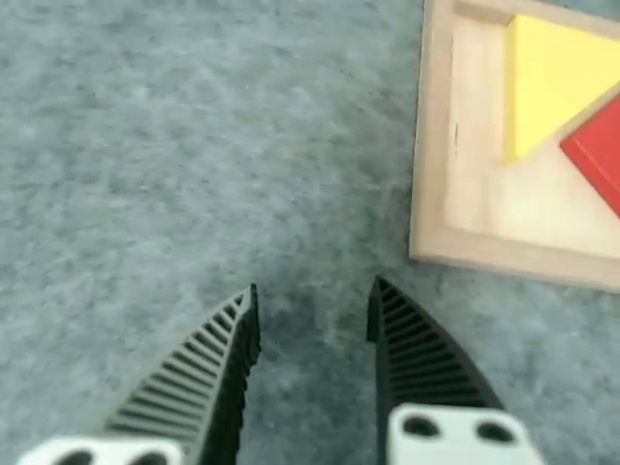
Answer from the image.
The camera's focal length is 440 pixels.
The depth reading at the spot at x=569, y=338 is 150 millimeters.
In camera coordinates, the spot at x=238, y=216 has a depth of 142 millimeters.
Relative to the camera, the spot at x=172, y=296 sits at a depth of 136 millimeters.
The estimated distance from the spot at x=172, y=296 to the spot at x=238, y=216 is 32 millimeters.
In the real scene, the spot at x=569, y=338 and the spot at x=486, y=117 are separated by 81 millimeters, point to point.
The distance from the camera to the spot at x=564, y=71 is 159 millimeters.
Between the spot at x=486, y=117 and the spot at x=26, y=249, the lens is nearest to the spot at x=26, y=249.
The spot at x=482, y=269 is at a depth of 149 millimeters.
